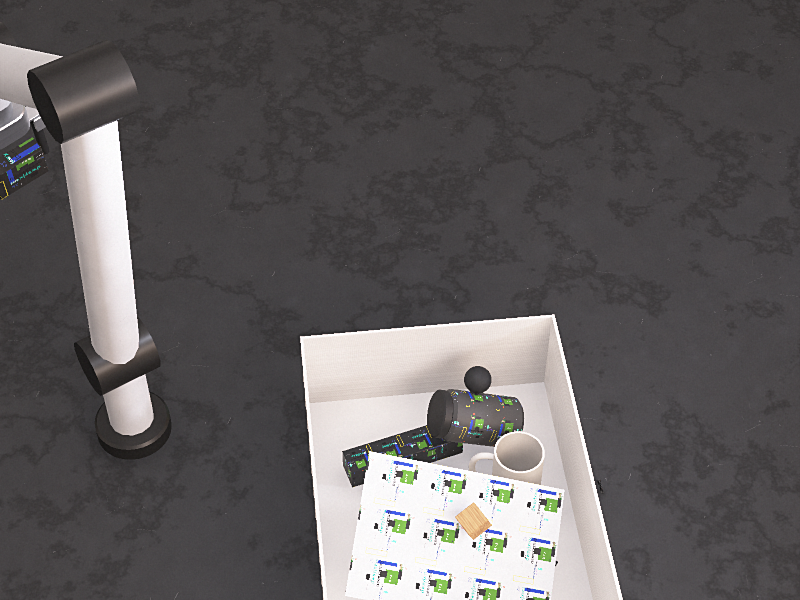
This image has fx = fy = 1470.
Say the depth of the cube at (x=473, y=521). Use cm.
209 cm.
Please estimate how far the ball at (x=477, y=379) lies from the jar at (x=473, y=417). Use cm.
6 cm.
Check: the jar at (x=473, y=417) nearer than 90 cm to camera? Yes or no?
No.
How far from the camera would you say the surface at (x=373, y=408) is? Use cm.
240 cm.
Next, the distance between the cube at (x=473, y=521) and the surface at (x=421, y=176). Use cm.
86 cm.
